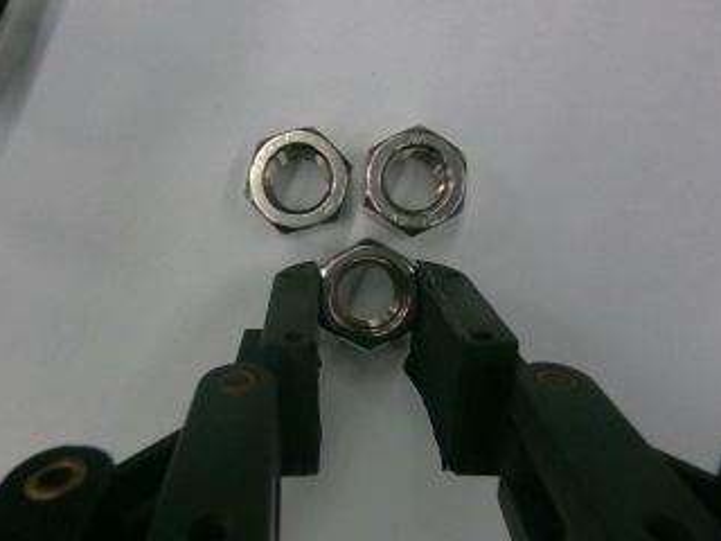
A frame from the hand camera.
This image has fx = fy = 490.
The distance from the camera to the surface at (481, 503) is 0.119 meters.
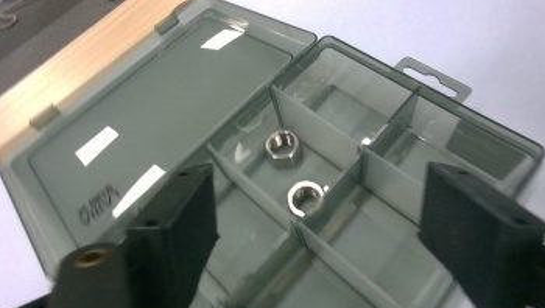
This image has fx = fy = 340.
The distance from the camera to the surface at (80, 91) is 0.260 meters.
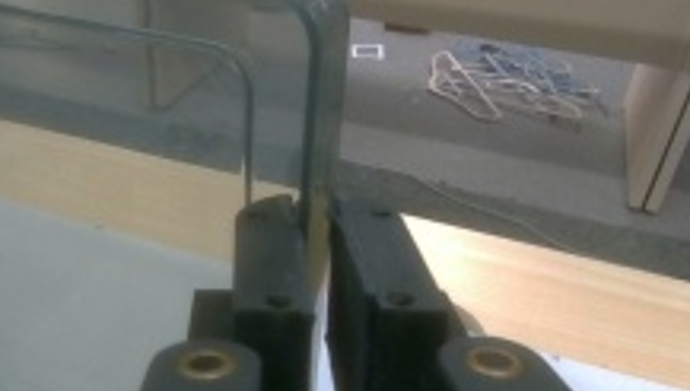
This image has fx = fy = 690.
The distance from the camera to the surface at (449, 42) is 2.251 meters.
